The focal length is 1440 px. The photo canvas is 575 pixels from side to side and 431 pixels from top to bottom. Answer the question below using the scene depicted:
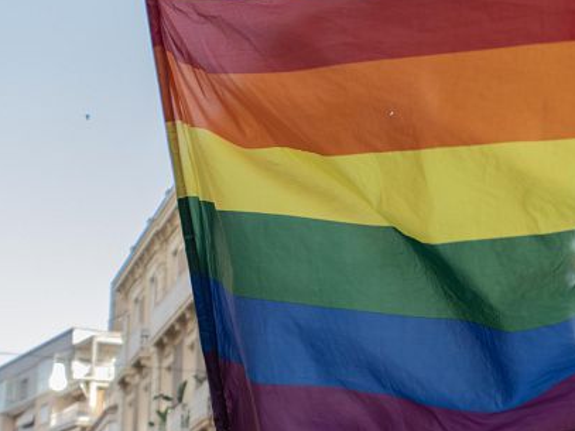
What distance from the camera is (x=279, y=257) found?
5714mm

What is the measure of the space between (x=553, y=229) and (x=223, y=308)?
1.38 meters

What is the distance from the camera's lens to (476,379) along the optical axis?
18.2ft

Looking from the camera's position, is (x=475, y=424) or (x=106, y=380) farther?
(x=106, y=380)

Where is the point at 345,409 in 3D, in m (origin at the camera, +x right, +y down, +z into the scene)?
(0.22, 0.74, 5.48)

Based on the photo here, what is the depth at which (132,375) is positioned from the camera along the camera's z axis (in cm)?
5330

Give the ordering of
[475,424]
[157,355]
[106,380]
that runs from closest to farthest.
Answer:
[475,424], [157,355], [106,380]

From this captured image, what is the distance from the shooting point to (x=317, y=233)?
19.2ft

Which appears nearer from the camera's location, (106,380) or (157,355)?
(157,355)

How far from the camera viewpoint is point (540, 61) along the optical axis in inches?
240

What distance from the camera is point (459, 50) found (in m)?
6.13

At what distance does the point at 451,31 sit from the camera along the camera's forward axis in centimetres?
613

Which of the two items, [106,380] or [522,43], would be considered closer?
[522,43]

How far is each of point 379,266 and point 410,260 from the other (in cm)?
13

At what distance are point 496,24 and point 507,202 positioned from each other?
801mm

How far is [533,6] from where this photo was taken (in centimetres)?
613

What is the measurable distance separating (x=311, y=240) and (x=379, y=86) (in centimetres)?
76

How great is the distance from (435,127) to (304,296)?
0.96m

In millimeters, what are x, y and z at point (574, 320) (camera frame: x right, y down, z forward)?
(1129, 410, 5587)

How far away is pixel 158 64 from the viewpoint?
5868mm

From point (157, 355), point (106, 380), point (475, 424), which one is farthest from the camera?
point (106, 380)

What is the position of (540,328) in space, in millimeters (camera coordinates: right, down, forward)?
(998, 445, 5613)

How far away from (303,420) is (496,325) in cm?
89
